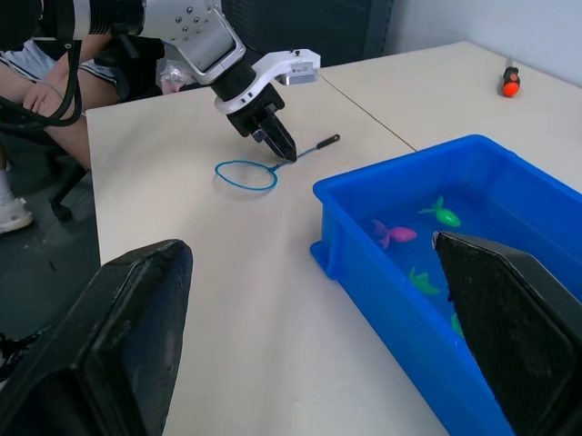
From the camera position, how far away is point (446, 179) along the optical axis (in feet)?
1.176

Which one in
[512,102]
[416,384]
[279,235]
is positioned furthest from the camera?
[512,102]

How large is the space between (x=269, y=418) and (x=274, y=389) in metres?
0.019

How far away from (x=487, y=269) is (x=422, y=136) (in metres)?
0.459

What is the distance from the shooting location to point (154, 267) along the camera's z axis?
7.3cm

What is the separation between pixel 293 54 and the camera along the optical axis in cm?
38.5

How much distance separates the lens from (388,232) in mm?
337

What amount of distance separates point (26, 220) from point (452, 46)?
1.326m

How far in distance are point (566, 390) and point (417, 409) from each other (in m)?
0.213

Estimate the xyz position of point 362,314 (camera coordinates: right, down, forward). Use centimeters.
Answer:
(5.8, 8.0, 28.8)

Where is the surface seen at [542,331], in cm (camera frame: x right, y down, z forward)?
(4.2, 2.0, 5.9)

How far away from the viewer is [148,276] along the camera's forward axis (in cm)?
6.9

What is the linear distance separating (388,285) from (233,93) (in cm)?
25.7

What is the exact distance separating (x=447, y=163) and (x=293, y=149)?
0.576ft

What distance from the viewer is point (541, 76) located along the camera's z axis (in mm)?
657

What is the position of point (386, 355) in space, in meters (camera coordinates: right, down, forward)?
(0.072, 0.105, 0.264)

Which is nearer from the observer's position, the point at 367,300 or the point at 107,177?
the point at 367,300

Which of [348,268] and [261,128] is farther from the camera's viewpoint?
[261,128]

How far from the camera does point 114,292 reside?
6.3cm

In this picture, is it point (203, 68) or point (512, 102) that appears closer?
point (203, 68)

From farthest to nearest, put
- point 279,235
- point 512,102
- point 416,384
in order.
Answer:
1. point 512,102
2. point 279,235
3. point 416,384

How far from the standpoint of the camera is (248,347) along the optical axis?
270 millimetres

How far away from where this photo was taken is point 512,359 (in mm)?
67
